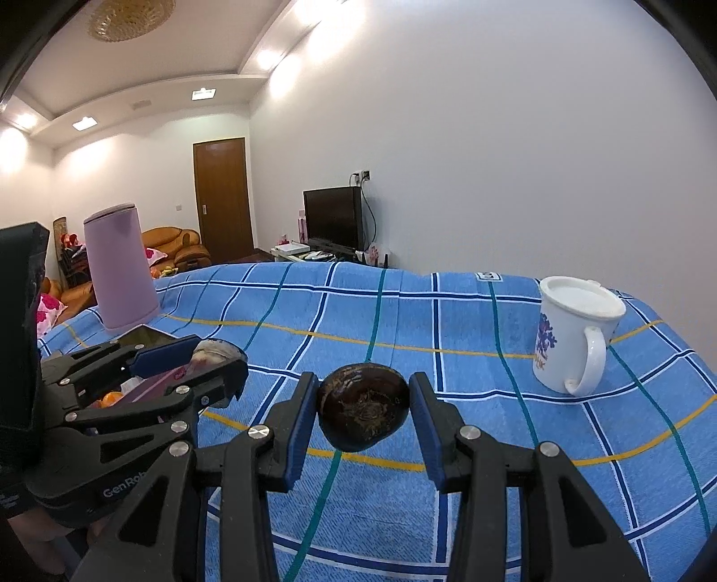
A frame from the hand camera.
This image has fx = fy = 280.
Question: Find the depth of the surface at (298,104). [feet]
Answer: 7.1 feet.

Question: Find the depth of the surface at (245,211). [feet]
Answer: 13.0 feet.

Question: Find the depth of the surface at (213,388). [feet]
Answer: 0.4 feet.

